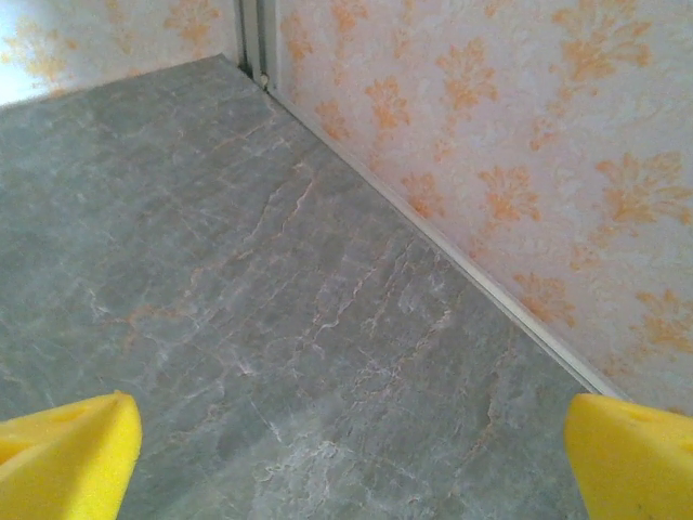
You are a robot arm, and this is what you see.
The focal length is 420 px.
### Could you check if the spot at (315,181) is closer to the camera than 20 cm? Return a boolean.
False

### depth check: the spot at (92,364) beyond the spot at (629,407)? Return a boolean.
True

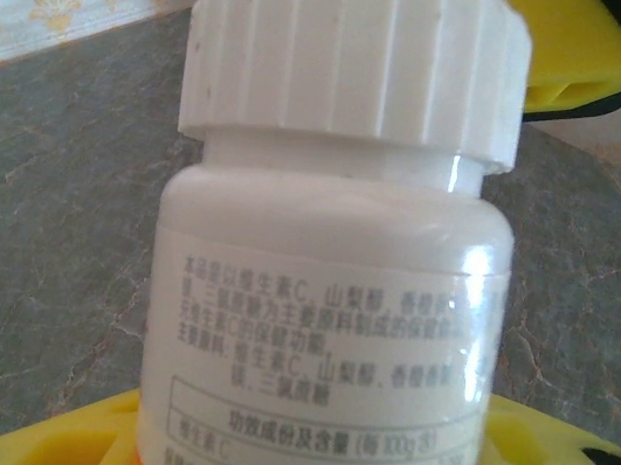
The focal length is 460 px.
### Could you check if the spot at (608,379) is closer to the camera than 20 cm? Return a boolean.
False

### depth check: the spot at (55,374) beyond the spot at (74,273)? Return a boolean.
False

